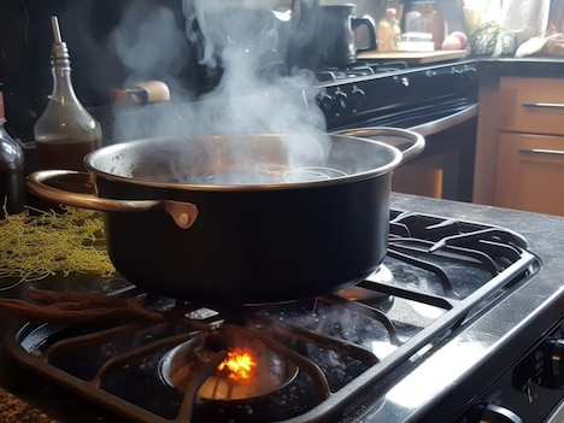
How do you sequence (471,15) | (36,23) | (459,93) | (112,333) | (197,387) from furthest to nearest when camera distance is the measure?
(471,15) → (459,93) → (36,23) → (112,333) → (197,387)

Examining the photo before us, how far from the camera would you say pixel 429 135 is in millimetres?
1956

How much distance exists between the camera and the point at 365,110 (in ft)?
5.95

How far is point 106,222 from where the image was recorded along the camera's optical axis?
64 centimetres

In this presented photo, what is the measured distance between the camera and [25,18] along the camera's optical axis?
1.17 m

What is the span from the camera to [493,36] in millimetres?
2631

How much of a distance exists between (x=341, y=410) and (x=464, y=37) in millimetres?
2424

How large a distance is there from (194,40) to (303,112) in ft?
0.92

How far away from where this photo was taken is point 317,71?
208 centimetres

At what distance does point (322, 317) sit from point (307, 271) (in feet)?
0.43

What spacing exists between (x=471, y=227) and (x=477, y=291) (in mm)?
259

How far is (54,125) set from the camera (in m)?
1.05

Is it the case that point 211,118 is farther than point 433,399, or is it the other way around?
point 211,118

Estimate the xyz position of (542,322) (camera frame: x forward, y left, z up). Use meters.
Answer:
(0.68, -0.25, -0.10)

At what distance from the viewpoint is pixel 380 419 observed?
19.2 inches

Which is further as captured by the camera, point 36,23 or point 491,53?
point 491,53

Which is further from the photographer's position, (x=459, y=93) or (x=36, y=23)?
(x=459, y=93)

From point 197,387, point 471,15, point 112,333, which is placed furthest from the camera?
point 471,15

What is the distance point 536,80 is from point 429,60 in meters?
0.34

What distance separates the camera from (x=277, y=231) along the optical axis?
559 mm

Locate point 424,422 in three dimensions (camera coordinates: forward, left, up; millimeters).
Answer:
(508, -101, -149)

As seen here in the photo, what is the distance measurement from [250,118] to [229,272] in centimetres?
69

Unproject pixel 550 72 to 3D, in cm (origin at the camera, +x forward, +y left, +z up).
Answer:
(220, -81, 42)
